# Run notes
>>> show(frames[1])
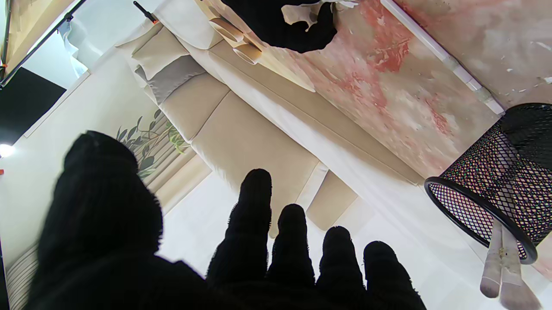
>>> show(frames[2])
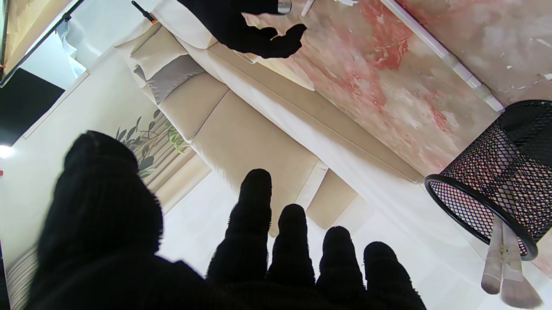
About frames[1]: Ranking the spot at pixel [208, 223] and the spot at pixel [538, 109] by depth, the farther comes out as the spot at pixel [208, 223].
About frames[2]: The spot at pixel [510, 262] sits six inches from the camera.
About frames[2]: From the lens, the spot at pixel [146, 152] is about thirty inches away.
